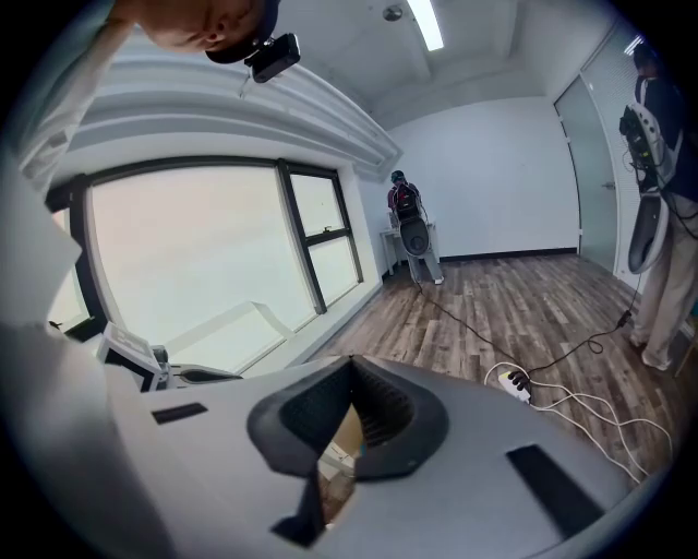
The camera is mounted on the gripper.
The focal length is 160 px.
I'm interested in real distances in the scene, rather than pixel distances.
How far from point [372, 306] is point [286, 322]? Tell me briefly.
About 0.96m.
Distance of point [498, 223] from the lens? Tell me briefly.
Roughly 1.96m.
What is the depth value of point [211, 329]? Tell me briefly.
Looks like 0.98m.
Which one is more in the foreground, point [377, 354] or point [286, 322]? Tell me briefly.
Point [377, 354], by the look of it.
